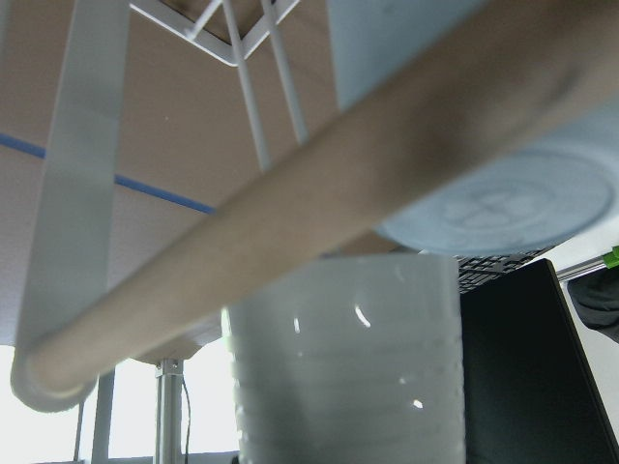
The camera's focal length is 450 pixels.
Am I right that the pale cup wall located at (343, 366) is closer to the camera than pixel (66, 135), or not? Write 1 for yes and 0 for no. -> 1
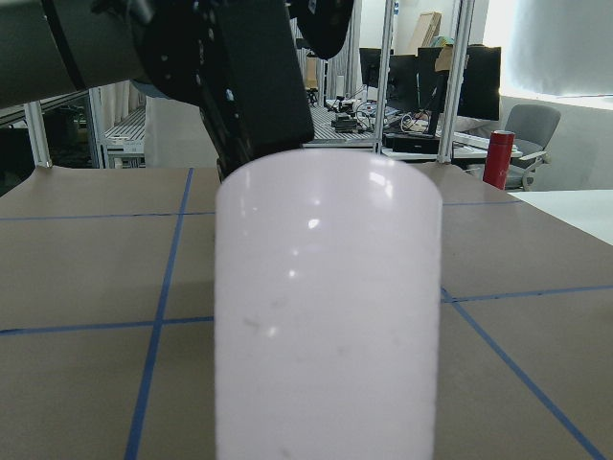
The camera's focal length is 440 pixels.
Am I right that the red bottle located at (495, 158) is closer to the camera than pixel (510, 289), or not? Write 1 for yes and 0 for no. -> 0
